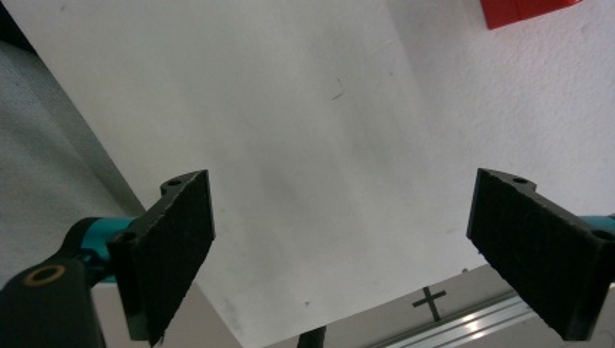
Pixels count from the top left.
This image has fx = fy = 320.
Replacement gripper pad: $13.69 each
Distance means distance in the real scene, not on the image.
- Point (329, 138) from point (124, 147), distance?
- roughly 0.086 meters
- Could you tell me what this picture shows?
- It's a view from above of a pale, slightly marked surface between two black gripper fingers, with part of a red object at the top right and a shiny metal strip at the bottom right.
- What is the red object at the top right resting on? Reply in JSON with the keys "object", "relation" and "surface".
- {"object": "red object", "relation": "on", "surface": "white board"}
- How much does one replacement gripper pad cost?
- One replacement gripper pad costs $13.69.
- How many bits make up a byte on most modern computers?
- Eight bits.
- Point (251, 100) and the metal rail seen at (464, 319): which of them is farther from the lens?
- the metal rail seen at (464, 319)
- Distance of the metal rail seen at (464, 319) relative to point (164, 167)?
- roughly 0.878 meters
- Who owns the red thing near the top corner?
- Can't tell from the photo.
